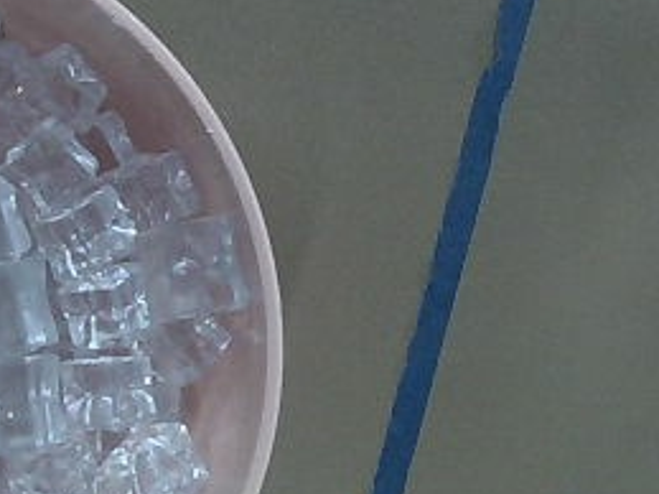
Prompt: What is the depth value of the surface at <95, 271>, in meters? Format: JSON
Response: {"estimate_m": 0.304}

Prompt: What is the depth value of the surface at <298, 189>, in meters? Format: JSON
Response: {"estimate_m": 0.359}

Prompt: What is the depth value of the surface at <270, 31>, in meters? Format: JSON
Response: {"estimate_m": 0.359}

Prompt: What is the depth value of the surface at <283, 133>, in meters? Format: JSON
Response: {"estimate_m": 0.359}

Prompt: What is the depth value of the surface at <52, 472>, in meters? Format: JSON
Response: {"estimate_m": 0.306}

